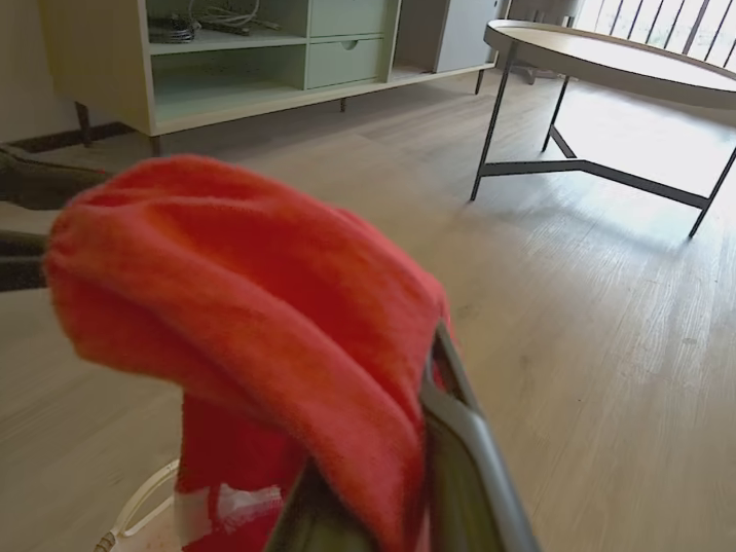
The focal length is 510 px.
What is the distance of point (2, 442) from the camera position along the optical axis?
703 millimetres

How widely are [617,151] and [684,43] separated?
6.003ft

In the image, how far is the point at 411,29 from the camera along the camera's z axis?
211.4cm

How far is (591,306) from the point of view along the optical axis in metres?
1.13

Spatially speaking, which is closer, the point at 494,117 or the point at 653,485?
the point at 653,485

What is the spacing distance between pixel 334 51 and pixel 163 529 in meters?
1.50

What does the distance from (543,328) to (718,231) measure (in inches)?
37.83

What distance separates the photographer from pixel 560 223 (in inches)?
57.74

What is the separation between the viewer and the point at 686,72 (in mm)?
1286

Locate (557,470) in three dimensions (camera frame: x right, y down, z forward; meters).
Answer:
(0.281, 0.288, 0.757)

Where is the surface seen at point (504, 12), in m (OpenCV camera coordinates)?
(0.696, -1.351, 2.507)

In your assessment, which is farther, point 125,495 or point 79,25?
point 79,25

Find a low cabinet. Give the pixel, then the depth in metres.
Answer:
(256, 11), 1.520 metres

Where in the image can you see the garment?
(235, 289)

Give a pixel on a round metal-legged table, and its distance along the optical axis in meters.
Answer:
(616, 64), 1.179 meters

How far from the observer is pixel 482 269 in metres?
1.21

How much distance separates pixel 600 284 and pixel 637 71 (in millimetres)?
516

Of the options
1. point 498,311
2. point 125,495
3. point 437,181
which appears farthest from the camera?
point 437,181

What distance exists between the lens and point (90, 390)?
2.597 feet

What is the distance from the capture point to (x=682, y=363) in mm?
1000
